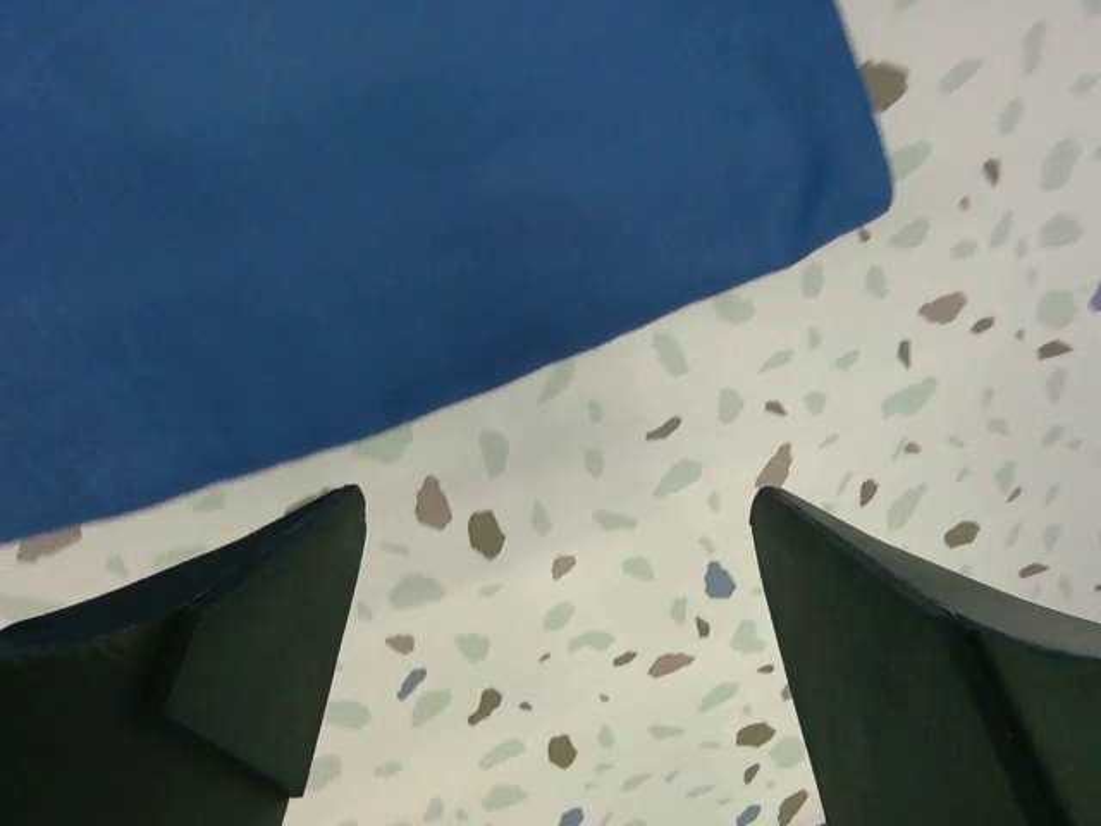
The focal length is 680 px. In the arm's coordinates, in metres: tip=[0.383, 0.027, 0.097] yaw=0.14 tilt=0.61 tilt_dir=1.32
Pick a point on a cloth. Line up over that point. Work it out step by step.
Cloth: at (300, 224)
Spot straight below the gripper: (495, 402)
Gap right in the picture ≈ -0.054 m
Gap up in the picture ≈ 0.058 m
Picture right, in the arm's axes = (cos(yaw), sin(yaw)) = (cos(0.14), sin(0.14)) = (0.990, 0.140)
Picture up, in the arm's axes = (-sin(yaw), cos(yaw)) = (-0.140, 0.990)
Move = gap right × picture right + gap up × picture up = -0.054 × (0.990, 0.140) + 0.058 × (-0.140, 0.990) = (-0.062, 0.050) m
Target = tip + move = (0.383, 0.027) + (-0.062, 0.050) = (0.321, 0.077) m
Length of the move = √((-0.062)² + 0.050²) = 0.080 m
Already lined up (within 0.02 m)? 0.080 ≥ 0.02, so no
